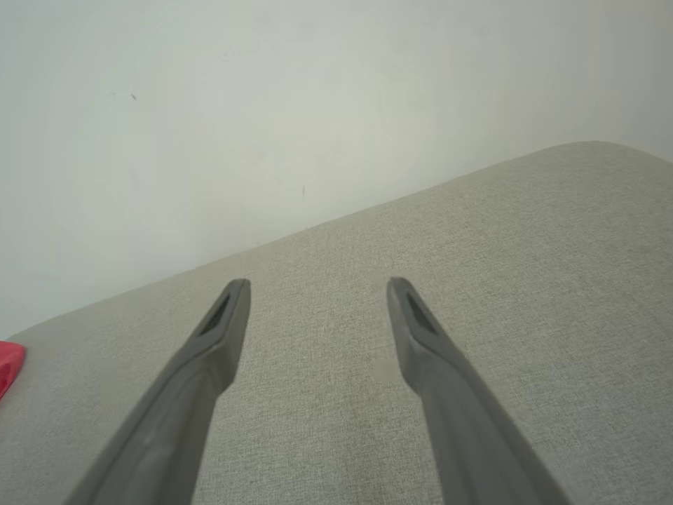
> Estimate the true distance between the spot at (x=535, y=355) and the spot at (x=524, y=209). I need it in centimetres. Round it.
approx. 17 centimetres
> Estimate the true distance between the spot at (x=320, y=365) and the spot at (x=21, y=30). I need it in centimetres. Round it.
approx. 63 centimetres
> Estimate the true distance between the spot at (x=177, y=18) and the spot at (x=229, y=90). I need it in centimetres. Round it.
approx. 11 centimetres
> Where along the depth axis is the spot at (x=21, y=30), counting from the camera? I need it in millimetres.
approx. 455 millimetres
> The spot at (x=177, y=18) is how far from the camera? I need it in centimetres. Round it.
approx. 46 centimetres
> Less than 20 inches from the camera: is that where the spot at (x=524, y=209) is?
yes
